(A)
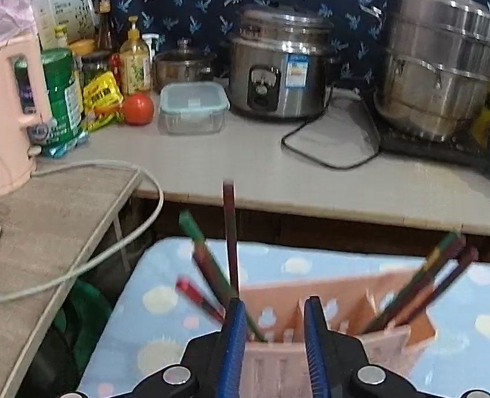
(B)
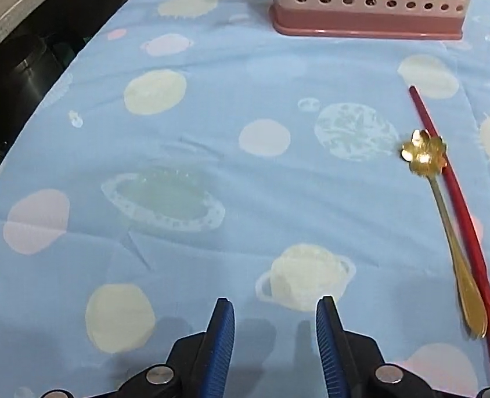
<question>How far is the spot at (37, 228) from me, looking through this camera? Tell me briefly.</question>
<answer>Estimated at 182 mm.</answer>
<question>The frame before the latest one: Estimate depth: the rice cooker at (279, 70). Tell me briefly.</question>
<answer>Approximately 742 mm.</answer>
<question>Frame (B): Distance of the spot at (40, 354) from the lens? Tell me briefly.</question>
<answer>About 142 mm.</answer>
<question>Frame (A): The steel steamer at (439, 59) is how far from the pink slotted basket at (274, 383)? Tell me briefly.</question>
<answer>651 mm or so.</answer>
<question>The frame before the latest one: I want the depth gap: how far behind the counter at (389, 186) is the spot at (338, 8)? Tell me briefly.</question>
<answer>That's about 270 mm.</answer>
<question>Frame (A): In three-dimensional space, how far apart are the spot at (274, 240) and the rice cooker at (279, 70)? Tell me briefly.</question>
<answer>Approximately 366 mm.</answer>
